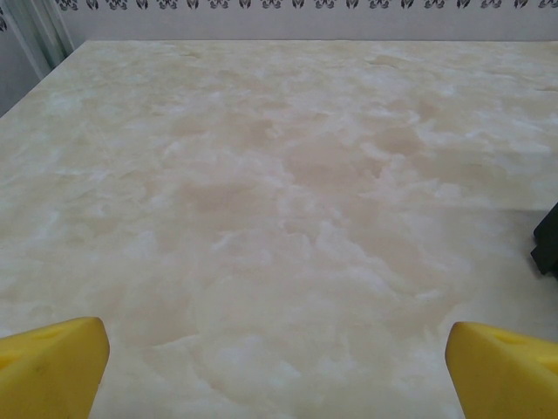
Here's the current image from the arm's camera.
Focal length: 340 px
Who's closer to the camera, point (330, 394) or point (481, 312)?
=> Point (330, 394)
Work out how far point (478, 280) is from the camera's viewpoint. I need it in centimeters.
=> Roughly 18.4 cm
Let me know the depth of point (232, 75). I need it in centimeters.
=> Roughly 35.3 cm
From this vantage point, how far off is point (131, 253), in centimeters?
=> Roughly 20.3 cm
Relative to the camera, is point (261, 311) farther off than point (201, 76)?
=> No
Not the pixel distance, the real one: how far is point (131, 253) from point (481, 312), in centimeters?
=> Roughly 19.4 cm
